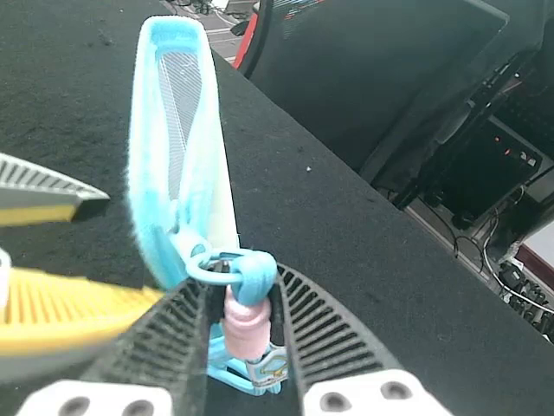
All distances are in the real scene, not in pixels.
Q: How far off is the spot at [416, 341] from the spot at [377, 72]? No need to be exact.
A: Around 54 centimetres.
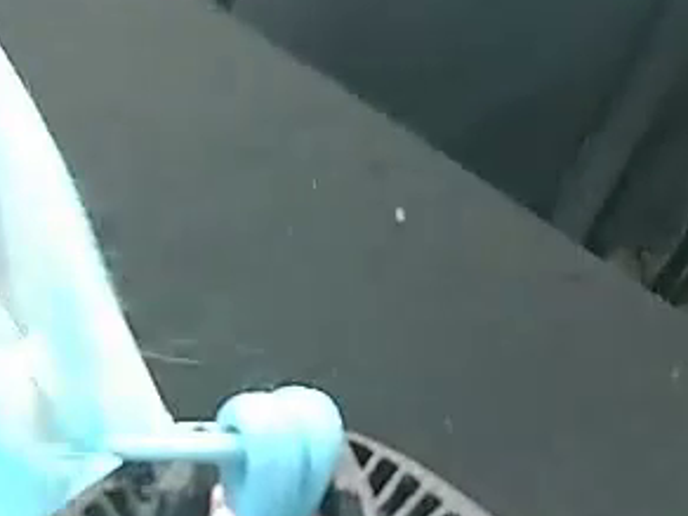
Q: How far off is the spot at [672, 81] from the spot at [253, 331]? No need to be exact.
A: Around 55 centimetres.
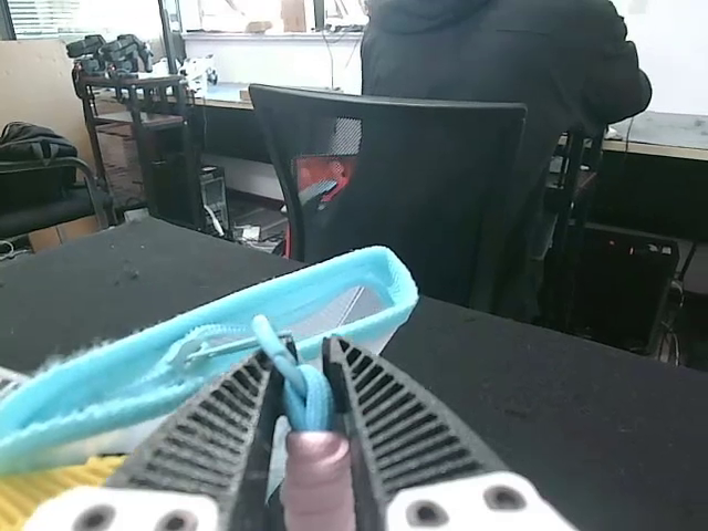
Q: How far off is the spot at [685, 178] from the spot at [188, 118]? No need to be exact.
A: Around 195 centimetres.
